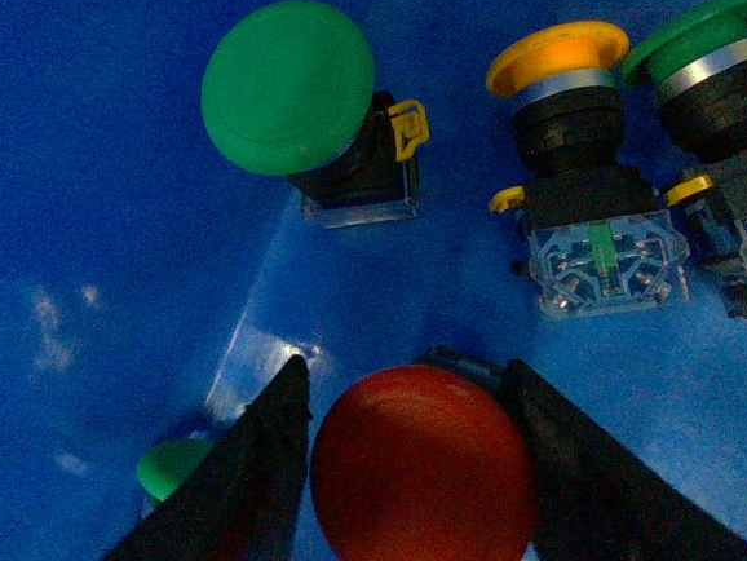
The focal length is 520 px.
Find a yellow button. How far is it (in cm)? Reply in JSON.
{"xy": [558, 63], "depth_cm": 13.6}
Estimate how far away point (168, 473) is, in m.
0.153
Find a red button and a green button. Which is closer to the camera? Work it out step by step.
Red button: pixel (423, 471), depth ≈ 8.0 cm
Green button: pixel (288, 85), depth ≈ 10.3 cm
Compare the depths: 8.0 < 10.3
Closer to the camera: red button
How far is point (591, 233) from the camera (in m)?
0.132
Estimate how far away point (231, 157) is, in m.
0.103
